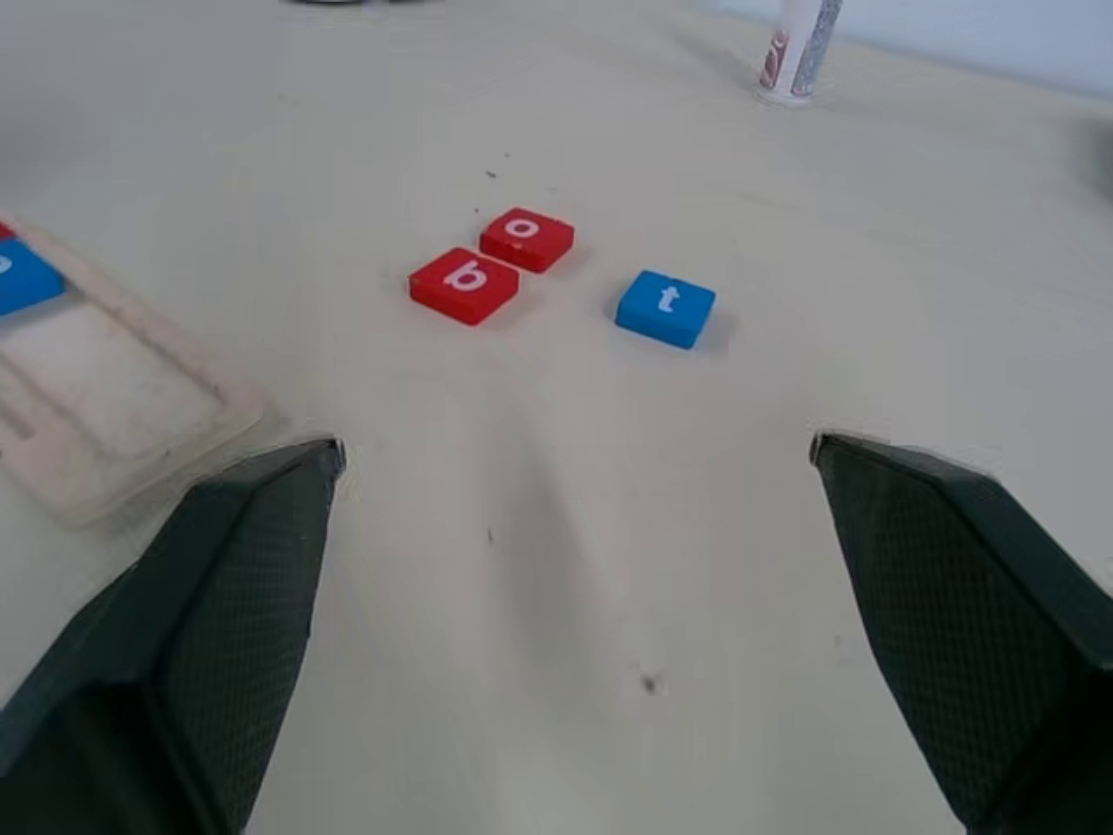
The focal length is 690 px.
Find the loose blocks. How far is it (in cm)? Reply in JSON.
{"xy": [522, 240], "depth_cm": 29.6}
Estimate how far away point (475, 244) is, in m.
0.31
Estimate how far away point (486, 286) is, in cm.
26.7
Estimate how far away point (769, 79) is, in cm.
48.4
